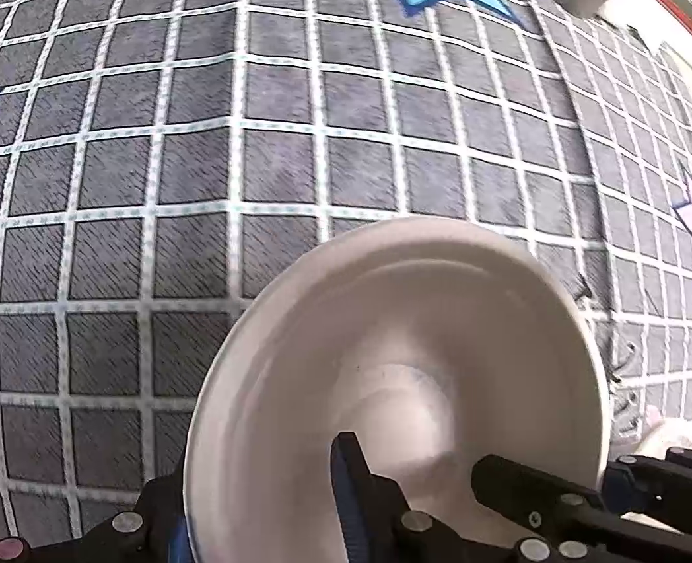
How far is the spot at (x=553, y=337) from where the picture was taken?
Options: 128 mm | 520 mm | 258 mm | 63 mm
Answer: 128 mm
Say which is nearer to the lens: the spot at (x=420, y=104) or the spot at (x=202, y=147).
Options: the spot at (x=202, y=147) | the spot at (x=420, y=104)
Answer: the spot at (x=202, y=147)
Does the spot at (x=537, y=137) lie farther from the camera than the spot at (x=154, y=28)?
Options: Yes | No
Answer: Yes
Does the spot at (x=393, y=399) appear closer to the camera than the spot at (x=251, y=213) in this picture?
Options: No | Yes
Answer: Yes
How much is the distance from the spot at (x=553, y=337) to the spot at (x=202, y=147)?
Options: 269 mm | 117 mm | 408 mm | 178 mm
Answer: 178 mm
